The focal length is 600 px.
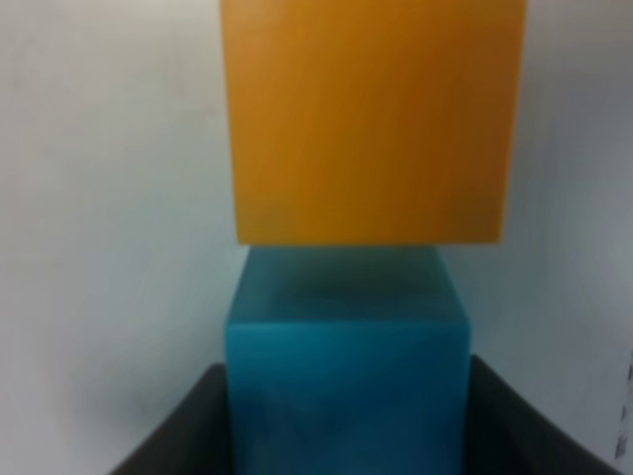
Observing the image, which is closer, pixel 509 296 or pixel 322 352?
pixel 322 352

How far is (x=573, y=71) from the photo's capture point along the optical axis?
11.2cm

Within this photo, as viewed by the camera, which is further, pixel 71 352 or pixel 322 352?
pixel 71 352

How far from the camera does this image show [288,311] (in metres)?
0.096

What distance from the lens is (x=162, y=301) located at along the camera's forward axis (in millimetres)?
124

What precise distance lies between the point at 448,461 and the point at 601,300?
0.051 meters

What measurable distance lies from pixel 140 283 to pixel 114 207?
0.054 feet

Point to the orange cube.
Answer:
[371,119]

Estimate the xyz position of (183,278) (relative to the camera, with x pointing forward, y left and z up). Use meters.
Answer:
(0.122, 0.027, -0.008)

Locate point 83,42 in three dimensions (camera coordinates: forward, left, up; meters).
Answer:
(0.109, 0.042, 0.035)

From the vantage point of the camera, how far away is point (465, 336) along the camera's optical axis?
0.316 feet

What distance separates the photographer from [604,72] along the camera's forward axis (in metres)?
0.112

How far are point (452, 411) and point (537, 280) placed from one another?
0.040m

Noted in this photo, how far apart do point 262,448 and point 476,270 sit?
5.6cm

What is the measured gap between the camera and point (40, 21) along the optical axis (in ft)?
0.354

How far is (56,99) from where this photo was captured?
0.112 meters

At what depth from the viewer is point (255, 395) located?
9.7cm
